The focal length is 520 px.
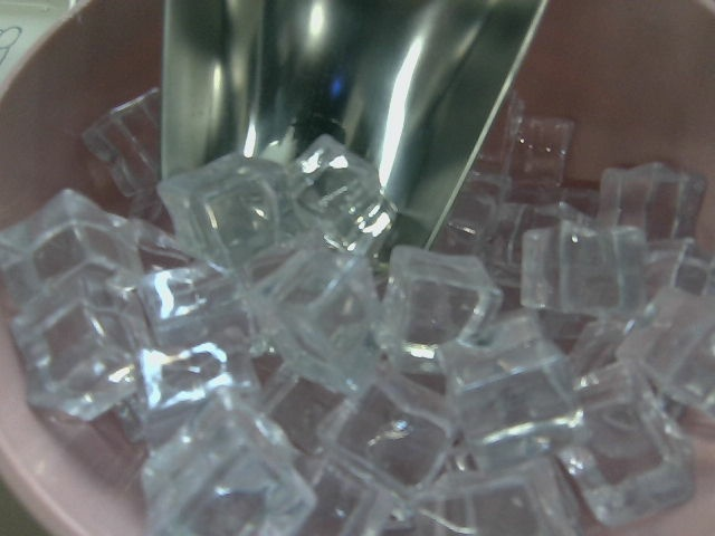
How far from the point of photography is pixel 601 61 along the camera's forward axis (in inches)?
7.19

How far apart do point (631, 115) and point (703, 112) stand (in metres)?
0.021

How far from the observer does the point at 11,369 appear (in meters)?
0.091

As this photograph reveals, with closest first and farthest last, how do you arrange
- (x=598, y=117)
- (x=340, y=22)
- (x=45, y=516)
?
(x=45, y=516)
(x=340, y=22)
(x=598, y=117)

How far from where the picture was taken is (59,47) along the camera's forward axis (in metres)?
0.140

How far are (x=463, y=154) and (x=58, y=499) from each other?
0.352 ft

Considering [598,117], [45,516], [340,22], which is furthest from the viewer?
[598,117]

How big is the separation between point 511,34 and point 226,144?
0.076 meters

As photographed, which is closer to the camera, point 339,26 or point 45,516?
point 45,516

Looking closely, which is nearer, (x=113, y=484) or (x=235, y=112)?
(x=113, y=484)

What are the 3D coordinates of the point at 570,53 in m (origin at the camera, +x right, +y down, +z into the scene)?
(0.077, -0.080, 0.189)

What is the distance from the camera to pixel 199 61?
0.130 metres

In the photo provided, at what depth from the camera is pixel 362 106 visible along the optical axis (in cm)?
13.2

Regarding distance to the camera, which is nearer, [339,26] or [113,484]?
[113,484]

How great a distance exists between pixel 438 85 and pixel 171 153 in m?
0.071

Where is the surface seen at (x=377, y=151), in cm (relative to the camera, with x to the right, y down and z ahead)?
(0.5, -3.1, 13.5)

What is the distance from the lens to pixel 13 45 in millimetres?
284

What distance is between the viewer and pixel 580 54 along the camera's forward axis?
0.615 feet

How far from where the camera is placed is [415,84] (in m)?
0.128

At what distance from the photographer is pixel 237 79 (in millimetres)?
132

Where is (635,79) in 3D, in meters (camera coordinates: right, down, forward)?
(0.094, -0.065, 0.176)

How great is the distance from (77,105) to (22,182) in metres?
0.034

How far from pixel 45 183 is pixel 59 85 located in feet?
0.096
